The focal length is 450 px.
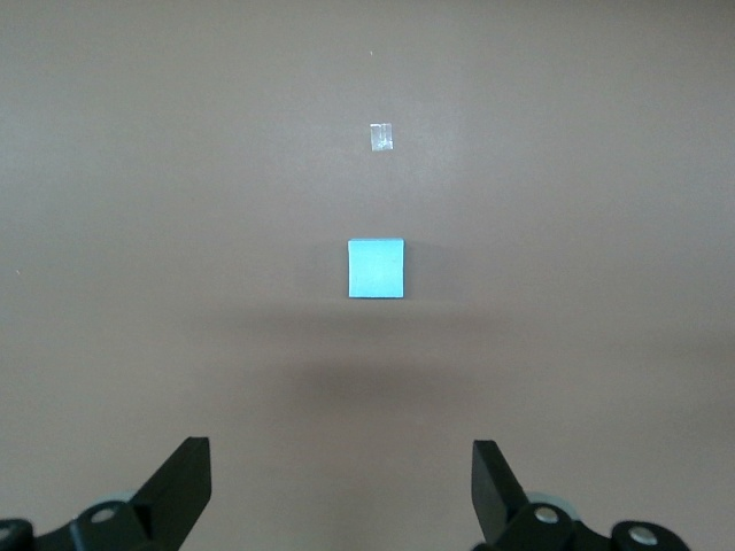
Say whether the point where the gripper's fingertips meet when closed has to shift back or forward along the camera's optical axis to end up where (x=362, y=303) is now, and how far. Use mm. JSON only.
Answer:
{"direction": "forward", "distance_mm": 383}

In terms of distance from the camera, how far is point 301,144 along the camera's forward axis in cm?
51.9

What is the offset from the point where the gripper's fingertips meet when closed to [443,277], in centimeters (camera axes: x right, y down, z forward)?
(9.9, -6.6, 37.8)

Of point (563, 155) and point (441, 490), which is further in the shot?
point (441, 490)

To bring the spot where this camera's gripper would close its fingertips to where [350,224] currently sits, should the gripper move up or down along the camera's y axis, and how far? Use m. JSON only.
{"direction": "up", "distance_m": 0.129}

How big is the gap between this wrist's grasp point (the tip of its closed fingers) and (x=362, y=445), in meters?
0.437

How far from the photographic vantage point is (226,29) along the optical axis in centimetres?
50.0

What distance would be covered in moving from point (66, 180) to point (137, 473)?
1.255 ft

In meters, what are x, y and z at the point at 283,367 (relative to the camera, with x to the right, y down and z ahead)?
(-0.111, 0.110, 0.559)

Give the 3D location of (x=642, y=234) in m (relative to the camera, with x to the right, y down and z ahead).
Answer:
(0.325, -0.055, 0.529)

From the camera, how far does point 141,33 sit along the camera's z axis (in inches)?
19.79

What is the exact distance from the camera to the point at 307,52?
0.502 meters

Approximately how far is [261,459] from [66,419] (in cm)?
26.0

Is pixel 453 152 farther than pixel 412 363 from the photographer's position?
No

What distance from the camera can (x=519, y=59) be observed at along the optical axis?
1.637ft

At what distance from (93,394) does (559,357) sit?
59.6 cm

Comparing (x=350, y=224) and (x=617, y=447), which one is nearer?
(x=350, y=224)

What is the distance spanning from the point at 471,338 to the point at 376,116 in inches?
11.38

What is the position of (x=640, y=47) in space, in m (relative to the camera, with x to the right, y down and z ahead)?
(0.303, -0.262, 0.496)

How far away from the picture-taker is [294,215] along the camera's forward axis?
0.532 meters

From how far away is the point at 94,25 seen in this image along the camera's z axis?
1.649 ft

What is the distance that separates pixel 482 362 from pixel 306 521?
1.043ft

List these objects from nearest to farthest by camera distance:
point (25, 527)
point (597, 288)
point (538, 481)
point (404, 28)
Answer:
point (25, 527) → point (404, 28) → point (597, 288) → point (538, 481)

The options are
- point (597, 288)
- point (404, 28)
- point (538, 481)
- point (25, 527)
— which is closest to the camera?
point (25, 527)

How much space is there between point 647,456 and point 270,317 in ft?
1.697

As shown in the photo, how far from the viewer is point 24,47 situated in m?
0.508

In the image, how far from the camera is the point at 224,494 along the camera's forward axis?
587mm
